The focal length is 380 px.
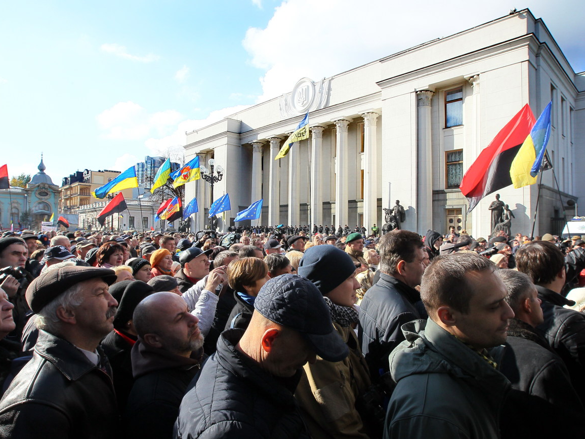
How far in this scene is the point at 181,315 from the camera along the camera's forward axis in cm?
215

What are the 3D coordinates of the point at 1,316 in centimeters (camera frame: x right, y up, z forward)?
(-178, -59, 236)

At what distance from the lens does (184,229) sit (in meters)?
30.5

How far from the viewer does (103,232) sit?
850 inches

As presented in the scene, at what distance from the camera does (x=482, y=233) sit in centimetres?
2057

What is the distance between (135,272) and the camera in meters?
4.40

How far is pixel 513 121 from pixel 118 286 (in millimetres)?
9528

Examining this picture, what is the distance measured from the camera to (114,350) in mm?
2395

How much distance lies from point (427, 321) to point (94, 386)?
5.19ft

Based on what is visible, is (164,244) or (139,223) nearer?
(164,244)

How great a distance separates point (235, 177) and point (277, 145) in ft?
19.8

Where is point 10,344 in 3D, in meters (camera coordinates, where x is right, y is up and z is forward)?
(-1.77, -0.78, 2.43)

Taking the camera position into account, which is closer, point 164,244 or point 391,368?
point 391,368

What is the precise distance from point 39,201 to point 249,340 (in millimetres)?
75825

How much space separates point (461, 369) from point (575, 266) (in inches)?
150

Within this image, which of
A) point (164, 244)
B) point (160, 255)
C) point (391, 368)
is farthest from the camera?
point (164, 244)

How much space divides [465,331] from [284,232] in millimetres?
25038

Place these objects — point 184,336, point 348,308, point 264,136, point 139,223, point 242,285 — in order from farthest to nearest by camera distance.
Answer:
point 139,223 → point 264,136 → point 242,285 → point 348,308 → point 184,336

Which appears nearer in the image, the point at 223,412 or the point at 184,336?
the point at 223,412

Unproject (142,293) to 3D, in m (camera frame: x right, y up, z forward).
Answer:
(-1.01, -0.49, 2.58)

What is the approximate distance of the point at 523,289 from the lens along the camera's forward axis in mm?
2205

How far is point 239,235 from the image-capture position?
12.5 metres

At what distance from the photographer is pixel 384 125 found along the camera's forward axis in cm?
2547
